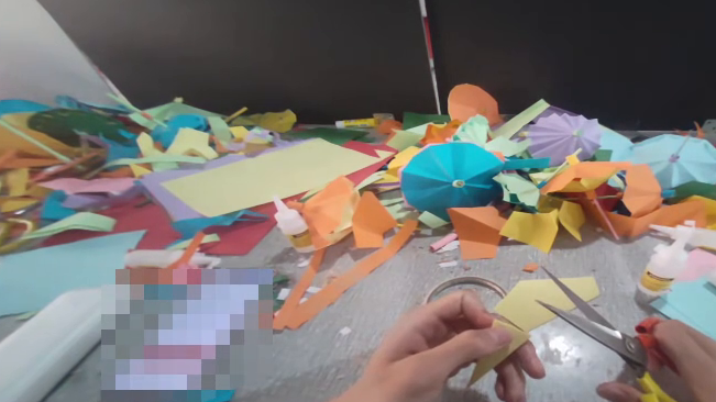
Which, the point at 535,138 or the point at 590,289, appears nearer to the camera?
the point at 590,289

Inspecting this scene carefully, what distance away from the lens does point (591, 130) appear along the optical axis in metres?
0.501

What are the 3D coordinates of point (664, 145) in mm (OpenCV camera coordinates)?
(437, -117, 426)

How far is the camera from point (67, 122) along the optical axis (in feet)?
3.022

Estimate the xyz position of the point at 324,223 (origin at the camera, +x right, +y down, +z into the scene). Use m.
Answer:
(-0.035, 0.034, 0.435)

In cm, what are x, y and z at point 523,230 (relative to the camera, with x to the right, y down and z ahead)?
(19.5, 4.6, 39.4)

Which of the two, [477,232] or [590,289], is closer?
[590,289]

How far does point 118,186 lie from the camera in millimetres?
750

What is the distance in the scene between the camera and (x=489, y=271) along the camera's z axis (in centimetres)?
37.1

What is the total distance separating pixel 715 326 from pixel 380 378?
0.304 m

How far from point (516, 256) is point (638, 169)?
0.214 metres

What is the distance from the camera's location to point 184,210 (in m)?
0.650

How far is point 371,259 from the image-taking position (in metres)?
0.440

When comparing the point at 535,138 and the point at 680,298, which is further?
the point at 535,138

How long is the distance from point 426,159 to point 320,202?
0.475 feet

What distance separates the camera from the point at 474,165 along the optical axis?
436 millimetres

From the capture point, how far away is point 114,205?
0.712 m

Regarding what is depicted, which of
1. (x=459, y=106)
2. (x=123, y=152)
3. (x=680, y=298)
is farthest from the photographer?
(x=123, y=152)

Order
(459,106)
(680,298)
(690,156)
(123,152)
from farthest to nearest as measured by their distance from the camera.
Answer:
(123,152), (459,106), (690,156), (680,298)

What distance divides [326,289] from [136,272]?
22.4 cm

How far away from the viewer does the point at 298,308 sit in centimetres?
39.5

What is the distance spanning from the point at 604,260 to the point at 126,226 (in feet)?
2.198

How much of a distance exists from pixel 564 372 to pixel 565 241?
202 mm
